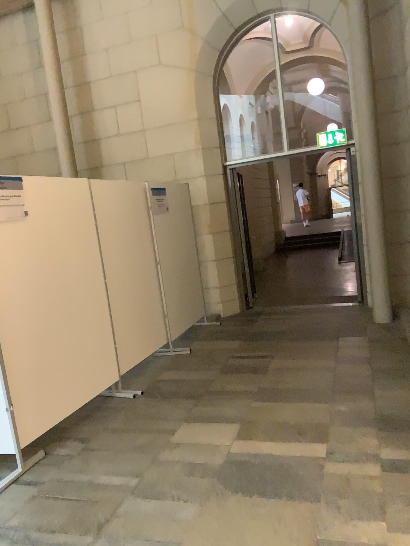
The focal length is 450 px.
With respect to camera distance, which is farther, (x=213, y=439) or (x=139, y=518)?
(x=213, y=439)

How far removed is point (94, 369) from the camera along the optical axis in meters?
3.78

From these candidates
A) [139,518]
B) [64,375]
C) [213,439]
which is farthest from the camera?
[64,375]

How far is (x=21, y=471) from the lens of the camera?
9.63ft

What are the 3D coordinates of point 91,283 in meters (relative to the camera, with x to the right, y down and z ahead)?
(-0.96, 0.10, 3.81)

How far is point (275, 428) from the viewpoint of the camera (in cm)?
309

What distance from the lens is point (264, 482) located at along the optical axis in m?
2.51

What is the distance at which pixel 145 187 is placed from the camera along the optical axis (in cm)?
476

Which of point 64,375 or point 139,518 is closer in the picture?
point 139,518

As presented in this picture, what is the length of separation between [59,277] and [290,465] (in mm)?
2085

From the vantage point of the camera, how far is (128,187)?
4.49 meters

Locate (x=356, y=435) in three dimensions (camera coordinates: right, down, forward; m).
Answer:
(0.96, 1.04, 2.88)

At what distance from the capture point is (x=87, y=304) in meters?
3.74

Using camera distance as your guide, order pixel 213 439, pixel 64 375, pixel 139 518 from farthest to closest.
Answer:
pixel 64 375 → pixel 213 439 → pixel 139 518

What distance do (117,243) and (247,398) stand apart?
1834mm

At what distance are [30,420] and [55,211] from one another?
1.52m

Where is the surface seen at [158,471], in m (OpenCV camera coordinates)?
(-0.29, 1.21, 2.75)

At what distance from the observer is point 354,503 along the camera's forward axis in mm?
2244

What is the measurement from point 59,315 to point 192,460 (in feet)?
4.73

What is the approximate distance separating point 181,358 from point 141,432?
1.61 meters

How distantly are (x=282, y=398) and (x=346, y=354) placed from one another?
1117 mm

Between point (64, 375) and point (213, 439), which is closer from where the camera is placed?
point (213, 439)

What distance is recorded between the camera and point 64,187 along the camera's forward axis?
357 centimetres
